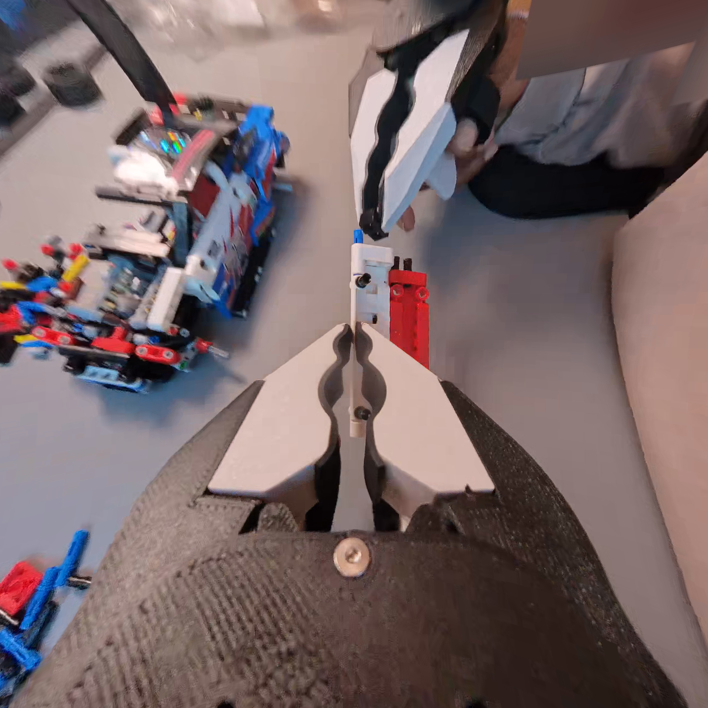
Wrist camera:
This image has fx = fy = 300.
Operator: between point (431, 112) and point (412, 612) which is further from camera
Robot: point (431, 112)
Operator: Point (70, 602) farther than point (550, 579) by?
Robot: about 99 millimetres
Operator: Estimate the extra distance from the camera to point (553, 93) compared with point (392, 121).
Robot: about 30 millimetres
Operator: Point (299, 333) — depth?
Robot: about 216 millimetres
